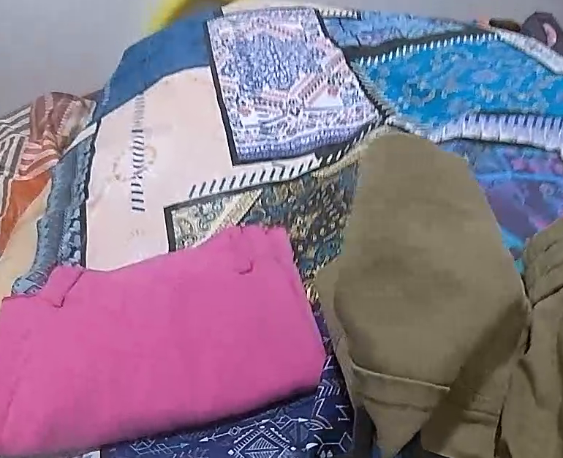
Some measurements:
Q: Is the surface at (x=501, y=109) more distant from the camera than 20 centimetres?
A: yes
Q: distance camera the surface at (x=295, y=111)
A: 50 centimetres
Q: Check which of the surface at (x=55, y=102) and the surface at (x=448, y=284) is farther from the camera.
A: the surface at (x=55, y=102)
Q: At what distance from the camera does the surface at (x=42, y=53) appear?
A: 126 centimetres
